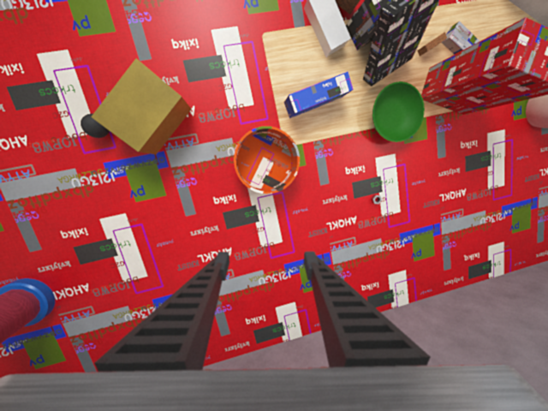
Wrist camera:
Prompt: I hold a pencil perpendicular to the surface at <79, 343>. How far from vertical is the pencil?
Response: 0°.

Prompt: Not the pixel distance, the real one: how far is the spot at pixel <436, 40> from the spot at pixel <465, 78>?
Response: 124 millimetres.

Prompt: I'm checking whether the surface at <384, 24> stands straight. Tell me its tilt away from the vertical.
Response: 0°.

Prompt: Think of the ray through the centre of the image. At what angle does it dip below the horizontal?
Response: 77°.

